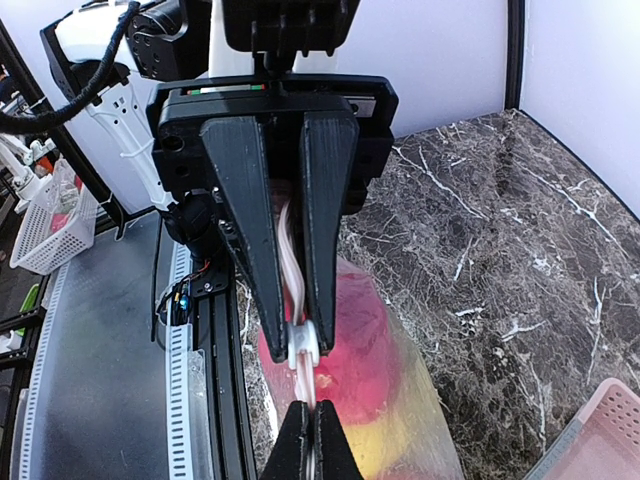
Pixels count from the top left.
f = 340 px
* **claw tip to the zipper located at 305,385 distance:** 1.0 centimeters
